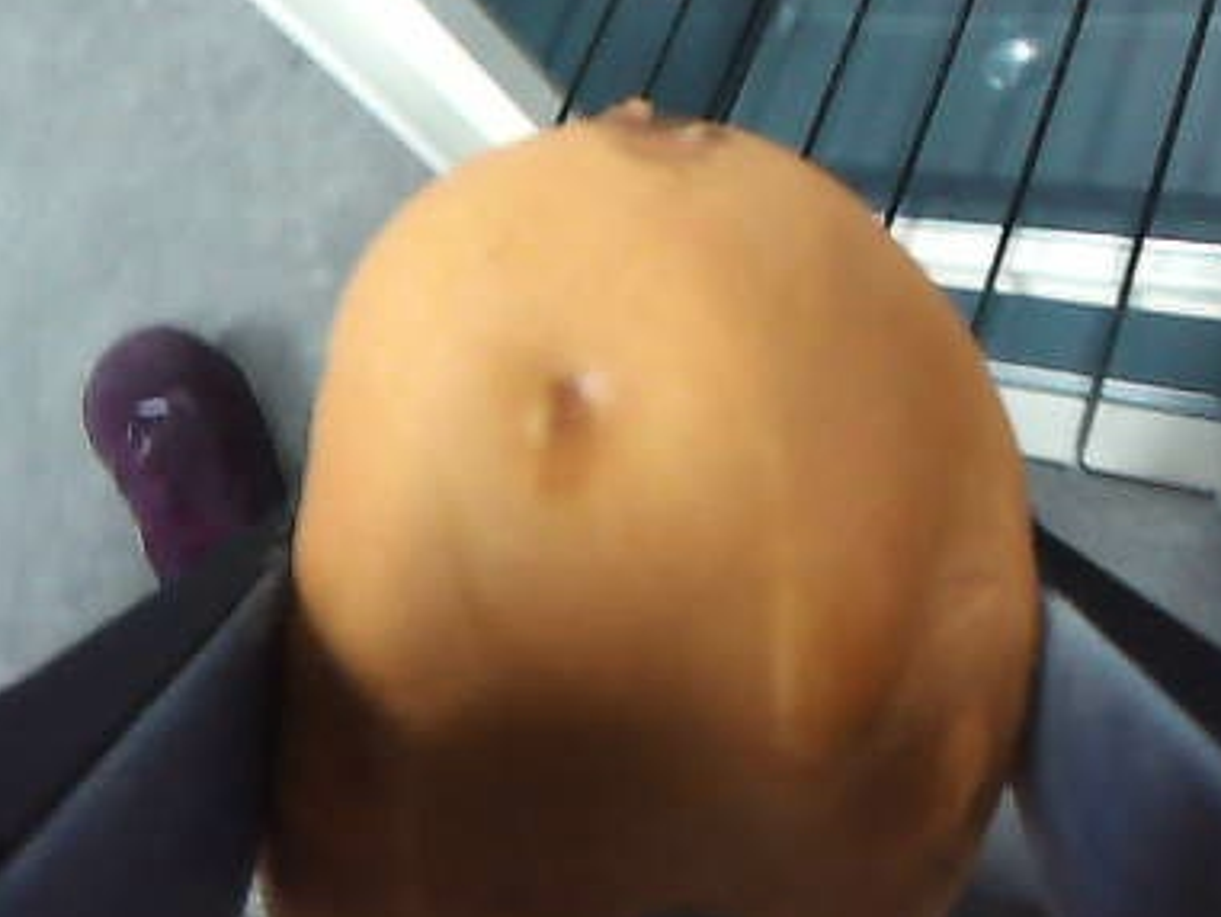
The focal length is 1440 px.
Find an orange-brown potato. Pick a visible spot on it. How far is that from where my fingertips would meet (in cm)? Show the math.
Where the fingertips would meet: at (665, 543), depth ≈ 13.4 cm
Orange-brown potato: at (664, 623), depth ≈ 9.0 cm
Ahead = object depth - fingertip depth = 9.0 - 13.4 = -4.4 cm
Right of the fingertips ≈ 0.0 cm
Down from the fingertips ≈ -0.3 cm
Total distance = √(ahead² + right² + down²) = √((-4.4)² + 0.0² + (-0.3)²) = 4.4 cm
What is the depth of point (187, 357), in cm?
41.7
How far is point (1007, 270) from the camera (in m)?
0.293
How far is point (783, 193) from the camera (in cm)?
10.3
